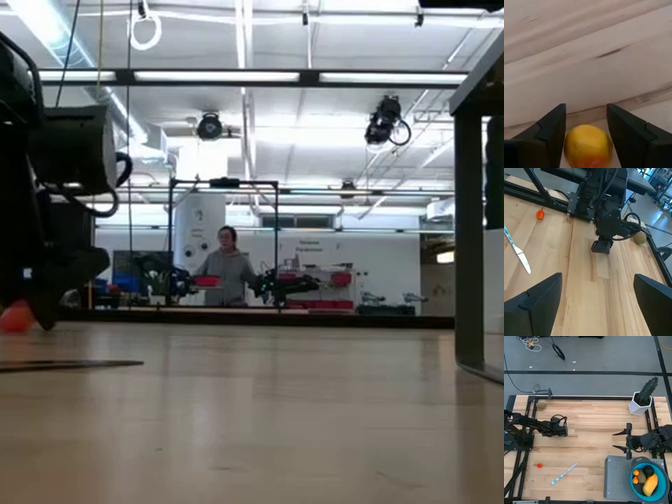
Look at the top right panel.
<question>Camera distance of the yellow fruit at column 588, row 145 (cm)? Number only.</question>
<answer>8.6</answer>
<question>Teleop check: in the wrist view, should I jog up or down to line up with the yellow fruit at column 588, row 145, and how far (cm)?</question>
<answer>down: 0.6</answer>
